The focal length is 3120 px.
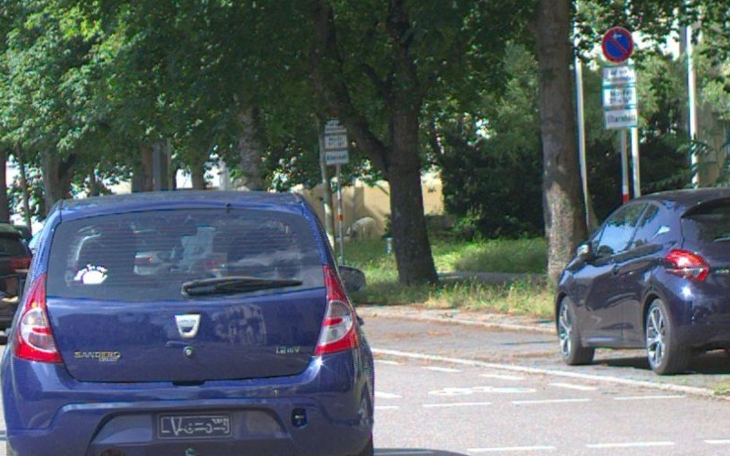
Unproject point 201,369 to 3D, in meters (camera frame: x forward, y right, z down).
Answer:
(13.61, -0.71, 0.61)

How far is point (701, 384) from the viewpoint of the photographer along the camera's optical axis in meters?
23.7

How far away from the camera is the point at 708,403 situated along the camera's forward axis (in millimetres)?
21603

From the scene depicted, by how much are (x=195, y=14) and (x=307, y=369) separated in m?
36.8

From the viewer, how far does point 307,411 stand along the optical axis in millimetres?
13628

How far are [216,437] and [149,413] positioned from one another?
307mm

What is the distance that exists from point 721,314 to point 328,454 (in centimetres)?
1093

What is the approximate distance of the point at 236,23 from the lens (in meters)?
48.1

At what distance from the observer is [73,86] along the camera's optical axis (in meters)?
68.0

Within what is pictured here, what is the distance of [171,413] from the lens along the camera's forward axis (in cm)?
1355

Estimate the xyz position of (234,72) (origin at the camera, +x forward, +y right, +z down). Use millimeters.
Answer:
(46890, -1956, -2326)

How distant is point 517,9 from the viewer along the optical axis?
40964mm

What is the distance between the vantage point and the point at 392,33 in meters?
48.4

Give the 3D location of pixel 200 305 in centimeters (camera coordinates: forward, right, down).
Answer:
(1372, -72, 34)

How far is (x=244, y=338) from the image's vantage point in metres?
13.5

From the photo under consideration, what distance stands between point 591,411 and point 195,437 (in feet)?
25.6
